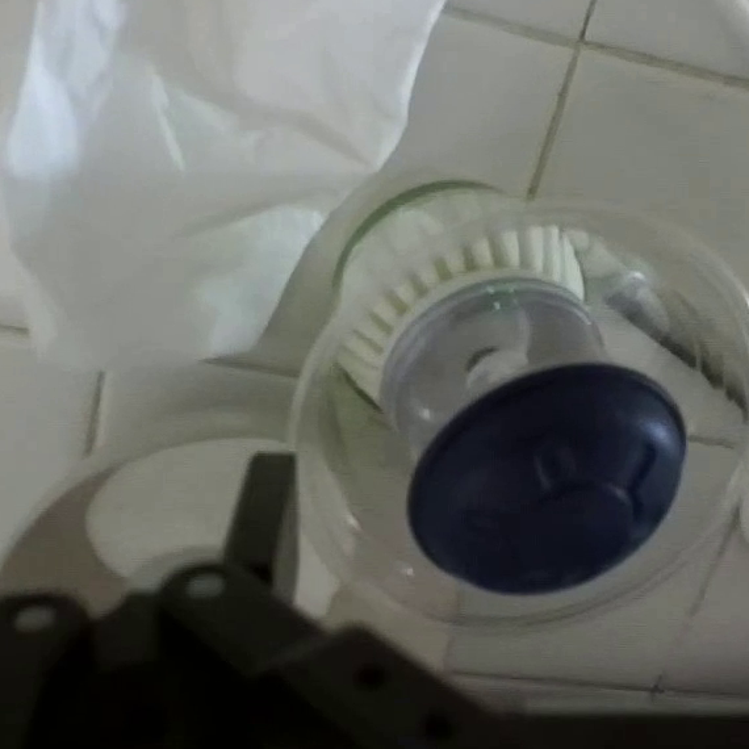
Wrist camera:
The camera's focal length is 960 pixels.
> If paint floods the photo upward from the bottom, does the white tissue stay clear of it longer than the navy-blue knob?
yes
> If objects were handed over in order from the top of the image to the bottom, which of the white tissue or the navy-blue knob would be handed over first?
the white tissue
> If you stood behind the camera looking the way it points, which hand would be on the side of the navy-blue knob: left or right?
right
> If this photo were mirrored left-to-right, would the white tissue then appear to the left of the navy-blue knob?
no
